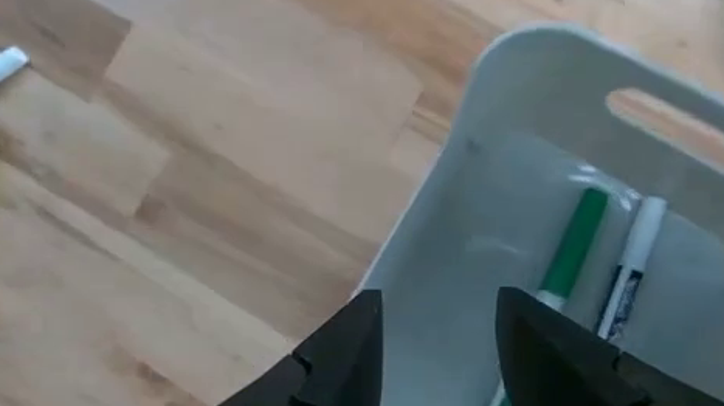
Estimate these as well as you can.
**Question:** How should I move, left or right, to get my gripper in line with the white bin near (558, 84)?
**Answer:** It's right for the white bin near (558, 84).

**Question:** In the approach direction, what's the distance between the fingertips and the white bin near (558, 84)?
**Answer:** 7.5 cm more.

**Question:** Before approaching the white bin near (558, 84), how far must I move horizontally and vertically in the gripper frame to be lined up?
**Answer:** It's 4.3 cm right and 4.0 cm up in the gripper's frame.

